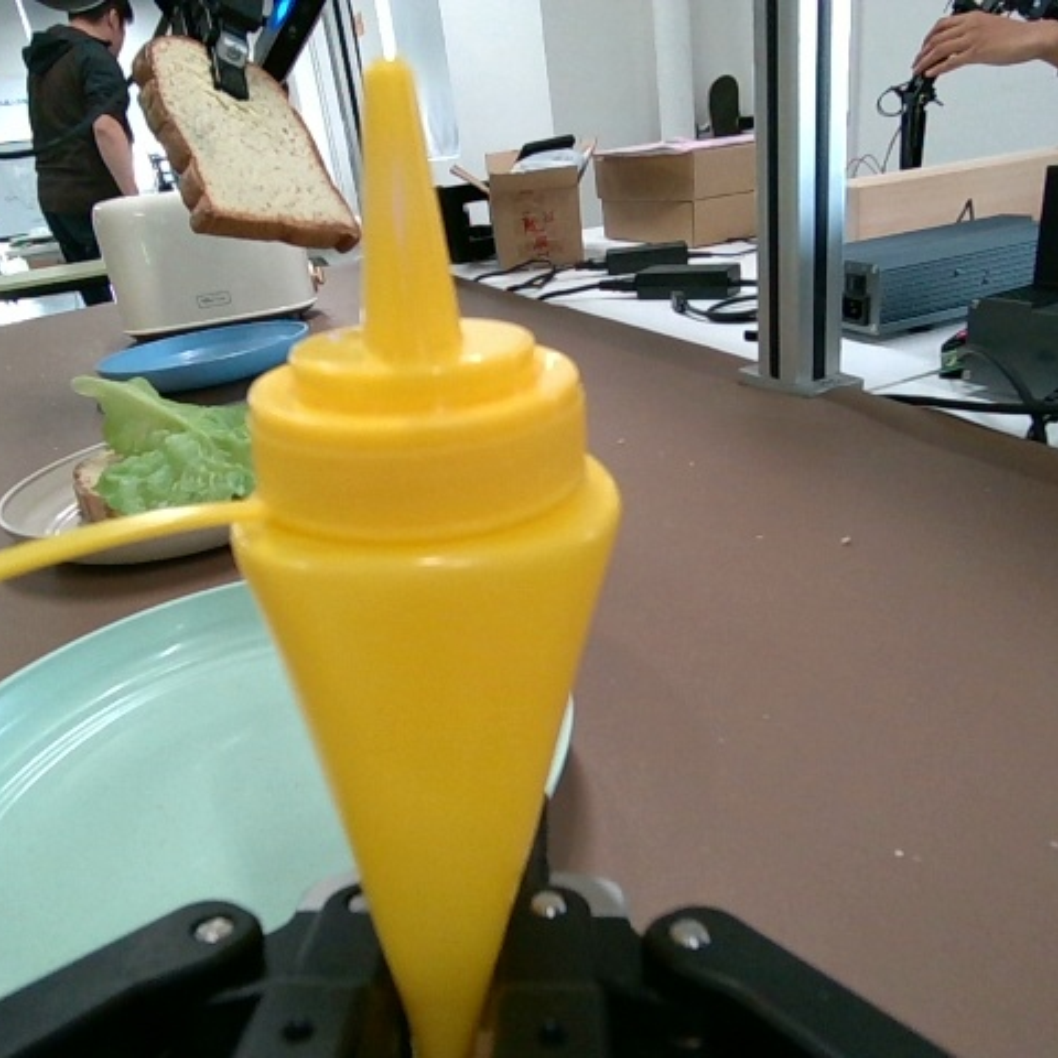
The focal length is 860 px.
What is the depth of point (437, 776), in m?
0.091
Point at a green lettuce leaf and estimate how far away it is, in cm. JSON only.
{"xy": [184, 452], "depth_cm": 44.6}
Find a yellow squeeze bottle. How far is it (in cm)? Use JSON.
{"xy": [424, 560], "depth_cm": 7.9}
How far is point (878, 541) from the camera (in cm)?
35.7
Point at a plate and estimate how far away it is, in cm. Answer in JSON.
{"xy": [133, 781], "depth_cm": 25.9}
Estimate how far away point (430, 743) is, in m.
0.088
